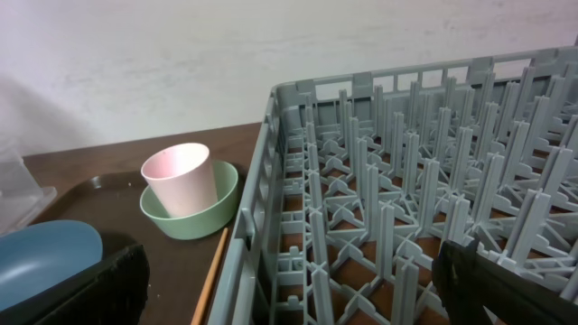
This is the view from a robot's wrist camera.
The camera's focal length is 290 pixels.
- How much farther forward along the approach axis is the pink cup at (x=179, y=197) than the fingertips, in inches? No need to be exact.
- 8 in
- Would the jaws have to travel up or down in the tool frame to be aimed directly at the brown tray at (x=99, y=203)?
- Down
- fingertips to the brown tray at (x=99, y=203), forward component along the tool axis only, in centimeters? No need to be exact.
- 30 cm
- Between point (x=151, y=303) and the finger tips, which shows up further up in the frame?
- The finger tips
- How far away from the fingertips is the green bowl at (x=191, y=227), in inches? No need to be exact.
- 10 in
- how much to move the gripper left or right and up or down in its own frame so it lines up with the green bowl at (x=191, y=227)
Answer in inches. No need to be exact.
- Left: 4 in, down: 5 in
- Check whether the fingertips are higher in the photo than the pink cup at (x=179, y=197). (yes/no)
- No
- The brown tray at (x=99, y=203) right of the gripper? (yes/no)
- No
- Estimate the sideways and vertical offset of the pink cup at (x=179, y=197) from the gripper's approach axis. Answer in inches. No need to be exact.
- Left: 5 in, down: 4 in
